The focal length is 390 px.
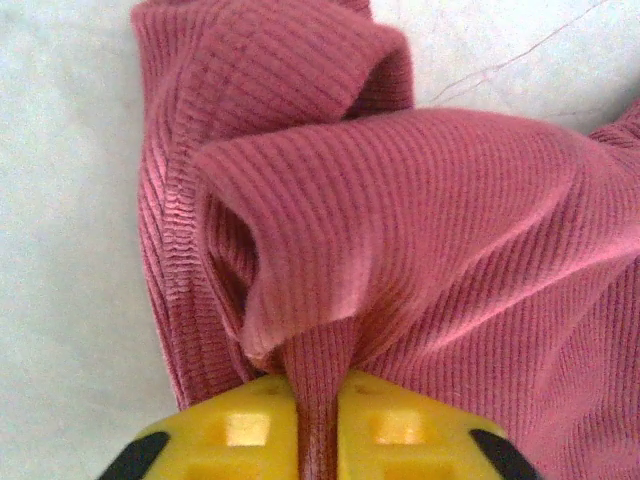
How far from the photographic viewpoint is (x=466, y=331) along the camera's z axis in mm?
98

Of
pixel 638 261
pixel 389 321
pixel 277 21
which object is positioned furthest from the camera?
pixel 638 261

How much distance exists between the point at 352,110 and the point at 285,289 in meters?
0.04

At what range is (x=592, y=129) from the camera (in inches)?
4.18

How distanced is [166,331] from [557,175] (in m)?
0.09

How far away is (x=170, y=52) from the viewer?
0.215ft

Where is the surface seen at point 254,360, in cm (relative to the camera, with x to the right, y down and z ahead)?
(-1.2, 2.4, 7.8)

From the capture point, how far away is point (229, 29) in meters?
0.06

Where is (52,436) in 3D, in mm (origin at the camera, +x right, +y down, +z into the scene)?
(-56, 42, 83)

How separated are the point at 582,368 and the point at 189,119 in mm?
134

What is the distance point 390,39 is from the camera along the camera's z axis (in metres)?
0.07

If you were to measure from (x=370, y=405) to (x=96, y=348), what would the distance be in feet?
0.19

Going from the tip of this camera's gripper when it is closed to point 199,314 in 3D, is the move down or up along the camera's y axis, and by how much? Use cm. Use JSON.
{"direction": "up", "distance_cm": 2.0}

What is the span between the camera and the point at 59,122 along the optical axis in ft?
0.22

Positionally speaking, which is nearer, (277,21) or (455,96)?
(277,21)

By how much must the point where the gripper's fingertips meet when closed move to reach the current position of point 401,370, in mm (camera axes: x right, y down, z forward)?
(20, -4, 2)

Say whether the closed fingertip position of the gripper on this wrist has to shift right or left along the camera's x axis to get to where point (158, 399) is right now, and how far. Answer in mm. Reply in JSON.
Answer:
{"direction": "left", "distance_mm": 36}

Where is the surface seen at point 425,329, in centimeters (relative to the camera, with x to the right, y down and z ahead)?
(2.6, 2.1, 9.3)

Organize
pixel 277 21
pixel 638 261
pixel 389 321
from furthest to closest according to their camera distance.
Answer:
pixel 638 261 → pixel 389 321 → pixel 277 21

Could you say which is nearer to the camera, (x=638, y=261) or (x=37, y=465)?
(x=37, y=465)

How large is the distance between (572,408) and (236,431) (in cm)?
11.3

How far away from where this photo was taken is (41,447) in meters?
0.08

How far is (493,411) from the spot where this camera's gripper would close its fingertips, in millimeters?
49

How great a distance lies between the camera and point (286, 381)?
80 mm

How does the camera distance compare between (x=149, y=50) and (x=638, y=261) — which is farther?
(x=638, y=261)

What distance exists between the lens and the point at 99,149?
2.75 inches
